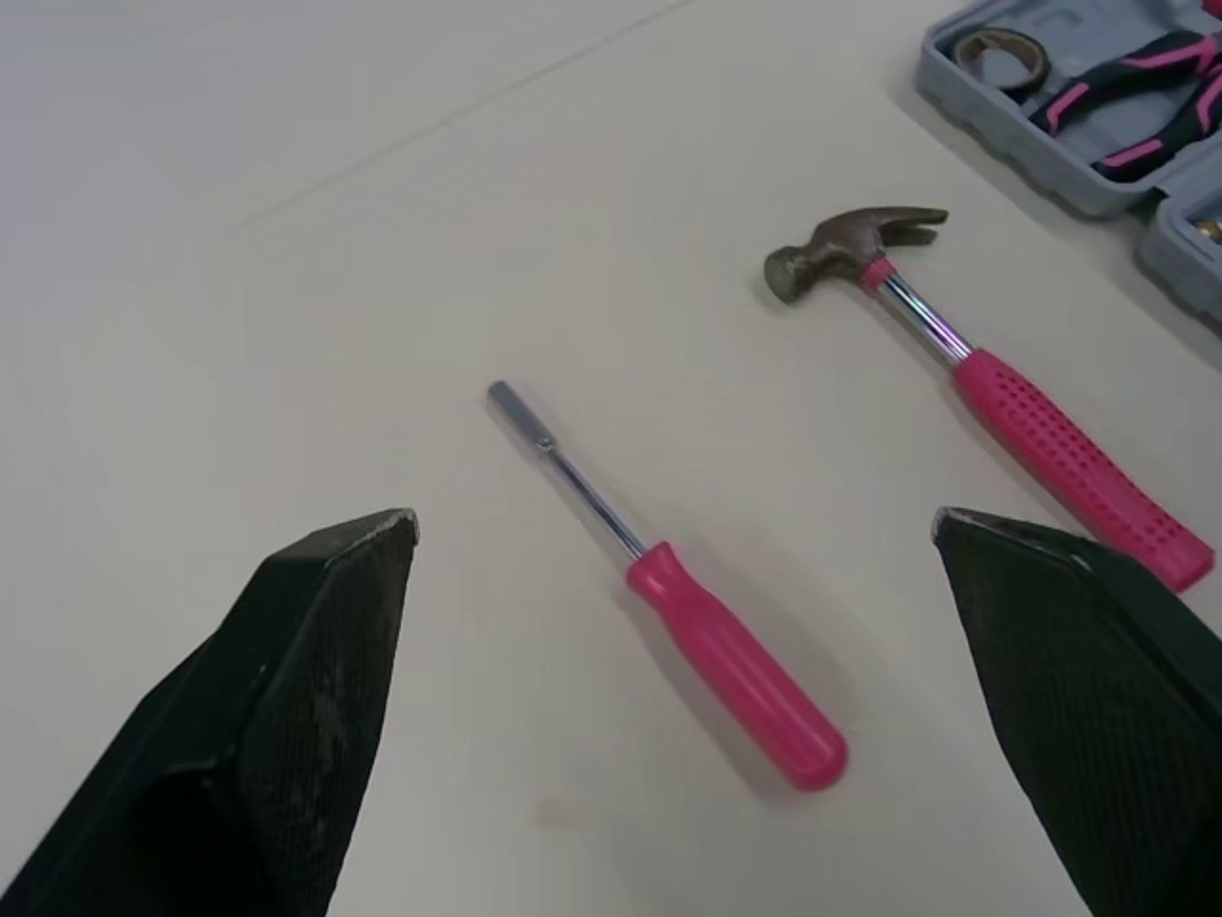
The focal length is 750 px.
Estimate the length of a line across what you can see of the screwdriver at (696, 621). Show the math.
True size: about 17.3 cm
Endpoints: (491, 386), (835, 780)
Size in pixels = sqrt((835 - 491)^2 + (780 - 386)^2) = 523 px
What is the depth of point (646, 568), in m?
0.237
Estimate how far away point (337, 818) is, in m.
0.072
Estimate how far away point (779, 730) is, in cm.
21.0
